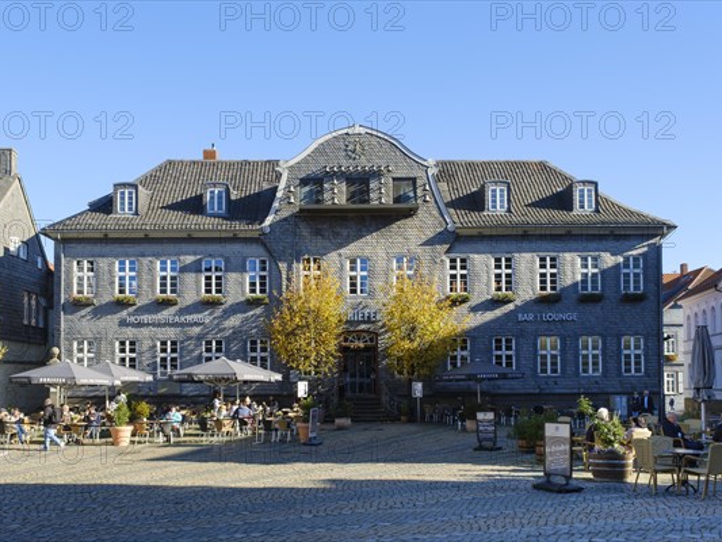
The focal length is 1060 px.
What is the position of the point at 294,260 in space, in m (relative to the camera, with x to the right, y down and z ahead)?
(-2.60, -0.40, 41.64)

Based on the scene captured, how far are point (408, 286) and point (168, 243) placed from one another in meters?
9.63

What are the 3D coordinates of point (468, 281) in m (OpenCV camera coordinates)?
(4.22, 0.40, 41.91)

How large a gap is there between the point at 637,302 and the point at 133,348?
19.9m

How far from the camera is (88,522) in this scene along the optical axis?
1490cm

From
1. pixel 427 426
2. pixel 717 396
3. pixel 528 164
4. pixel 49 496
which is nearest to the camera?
pixel 49 496

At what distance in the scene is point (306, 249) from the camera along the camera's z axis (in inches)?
1642

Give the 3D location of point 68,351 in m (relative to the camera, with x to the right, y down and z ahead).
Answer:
(-11.38, 3.14, 41.25)

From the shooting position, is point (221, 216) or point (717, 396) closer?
point (221, 216)

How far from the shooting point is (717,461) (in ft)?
56.5

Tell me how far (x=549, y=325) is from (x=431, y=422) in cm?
634

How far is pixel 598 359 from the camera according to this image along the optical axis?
41.8m

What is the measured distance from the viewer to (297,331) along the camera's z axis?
40.1 metres

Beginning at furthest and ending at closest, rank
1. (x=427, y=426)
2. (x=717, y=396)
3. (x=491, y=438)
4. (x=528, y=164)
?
(x=717, y=396), (x=528, y=164), (x=427, y=426), (x=491, y=438)

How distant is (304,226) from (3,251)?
1175 cm

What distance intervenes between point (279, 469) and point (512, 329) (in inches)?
818

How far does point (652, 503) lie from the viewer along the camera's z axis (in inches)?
653

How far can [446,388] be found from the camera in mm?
41498

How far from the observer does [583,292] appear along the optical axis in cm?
4195

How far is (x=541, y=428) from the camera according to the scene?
2518 centimetres

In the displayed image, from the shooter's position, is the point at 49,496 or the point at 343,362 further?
the point at 343,362

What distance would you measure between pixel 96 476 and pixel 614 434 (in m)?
10.4

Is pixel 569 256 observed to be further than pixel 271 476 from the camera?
Yes
